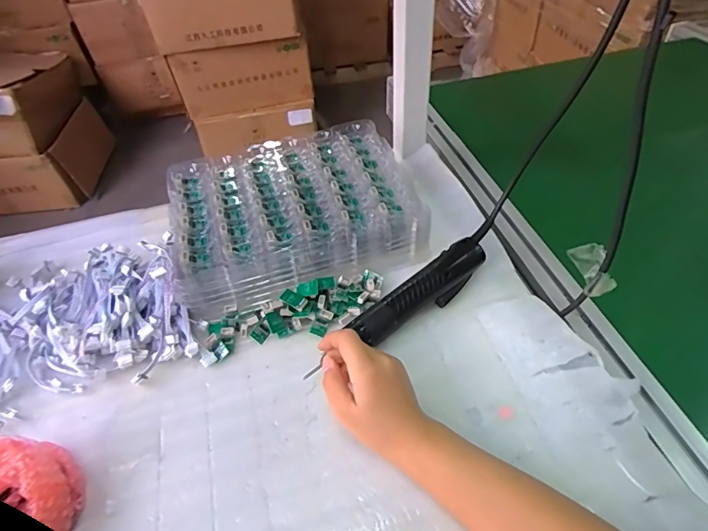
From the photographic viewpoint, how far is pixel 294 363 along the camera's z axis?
44.7cm

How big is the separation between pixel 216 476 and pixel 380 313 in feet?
0.674

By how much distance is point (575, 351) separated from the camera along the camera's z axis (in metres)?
0.424

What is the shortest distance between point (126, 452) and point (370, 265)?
0.301 m

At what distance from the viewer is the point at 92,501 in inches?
14.42

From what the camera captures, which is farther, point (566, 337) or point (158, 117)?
point (158, 117)

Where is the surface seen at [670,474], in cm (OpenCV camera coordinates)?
(24.5, 16.2, 35.2)

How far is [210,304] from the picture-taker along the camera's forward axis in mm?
478

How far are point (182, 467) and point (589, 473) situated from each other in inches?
13.25

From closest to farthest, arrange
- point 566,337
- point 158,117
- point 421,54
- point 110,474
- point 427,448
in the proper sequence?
point 427,448, point 110,474, point 566,337, point 421,54, point 158,117

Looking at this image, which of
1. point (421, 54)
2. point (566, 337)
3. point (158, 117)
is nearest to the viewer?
point (566, 337)

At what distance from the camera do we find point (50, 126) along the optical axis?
197.2 centimetres

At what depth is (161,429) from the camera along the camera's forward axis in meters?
0.409

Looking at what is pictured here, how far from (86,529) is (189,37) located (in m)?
1.840

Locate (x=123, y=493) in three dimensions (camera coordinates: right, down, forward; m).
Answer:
(-0.192, 0.189, 0.370)

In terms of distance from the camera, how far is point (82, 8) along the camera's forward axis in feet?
6.880

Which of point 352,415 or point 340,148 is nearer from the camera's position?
point 352,415

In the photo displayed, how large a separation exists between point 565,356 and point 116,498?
0.411 meters

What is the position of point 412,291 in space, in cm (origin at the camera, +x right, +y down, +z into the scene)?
(6.0, 2.7, 46.4)

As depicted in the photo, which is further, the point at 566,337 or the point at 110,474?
the point at 566,337

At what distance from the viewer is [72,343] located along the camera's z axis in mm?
445

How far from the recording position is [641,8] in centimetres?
135.1

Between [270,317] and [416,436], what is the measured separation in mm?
203
